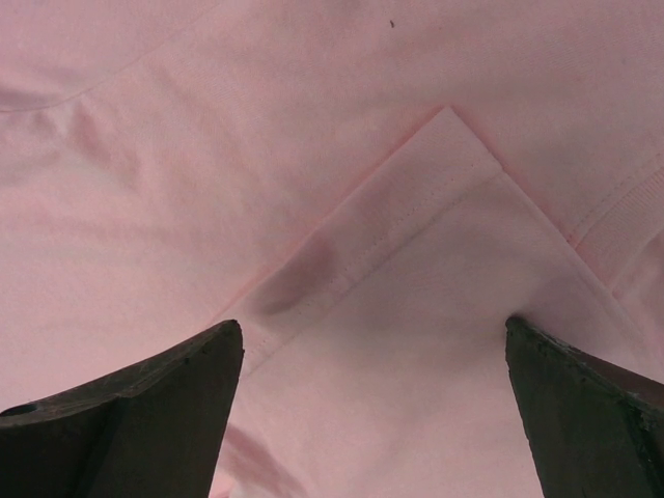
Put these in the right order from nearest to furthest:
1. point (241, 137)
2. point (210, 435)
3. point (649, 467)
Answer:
point (649, 467) → point (210, 435) → point (241, 137)

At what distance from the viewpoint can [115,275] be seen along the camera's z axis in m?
0.185

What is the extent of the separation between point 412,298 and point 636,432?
0.090 meters

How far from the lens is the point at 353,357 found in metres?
0.171

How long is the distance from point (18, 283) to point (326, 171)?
14.6 centimetres

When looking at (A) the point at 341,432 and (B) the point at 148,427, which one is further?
(A) the point at 341,432

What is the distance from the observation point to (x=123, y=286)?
0.186 metres

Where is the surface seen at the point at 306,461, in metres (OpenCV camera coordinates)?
(-0.011, 0.094, 0.200)

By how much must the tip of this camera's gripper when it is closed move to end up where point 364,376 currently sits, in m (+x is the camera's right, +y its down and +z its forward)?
(-0.001, 0.021, 0.026)

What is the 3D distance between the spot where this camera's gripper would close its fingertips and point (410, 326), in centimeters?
1.8

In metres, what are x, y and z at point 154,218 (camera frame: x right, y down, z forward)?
(-0.063, -0.011, 0.169)

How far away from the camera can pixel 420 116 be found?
0.426 ft

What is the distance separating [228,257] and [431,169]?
0.079 m

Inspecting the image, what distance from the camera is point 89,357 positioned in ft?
0.684

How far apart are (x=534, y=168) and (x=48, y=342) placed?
0.213 metres

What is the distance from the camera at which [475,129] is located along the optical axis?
127mm

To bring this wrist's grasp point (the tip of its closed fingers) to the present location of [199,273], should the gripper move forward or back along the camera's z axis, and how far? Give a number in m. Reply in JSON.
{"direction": "forward", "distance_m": 0.027}

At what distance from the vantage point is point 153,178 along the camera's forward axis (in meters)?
0.163

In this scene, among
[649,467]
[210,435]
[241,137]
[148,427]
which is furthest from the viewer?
[241,137]

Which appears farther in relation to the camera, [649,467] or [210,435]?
[210,435]

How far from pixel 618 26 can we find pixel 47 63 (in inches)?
6.77

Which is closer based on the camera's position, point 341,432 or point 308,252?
point 308,252

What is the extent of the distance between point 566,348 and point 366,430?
0.334 ft

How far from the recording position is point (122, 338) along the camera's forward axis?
198mm

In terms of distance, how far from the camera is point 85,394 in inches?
3.44

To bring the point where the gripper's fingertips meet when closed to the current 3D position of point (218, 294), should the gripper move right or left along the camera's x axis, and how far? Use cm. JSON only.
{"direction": "left", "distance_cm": 5.6}

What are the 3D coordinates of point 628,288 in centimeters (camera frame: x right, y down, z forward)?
(9.3, 1.3, 13.2)
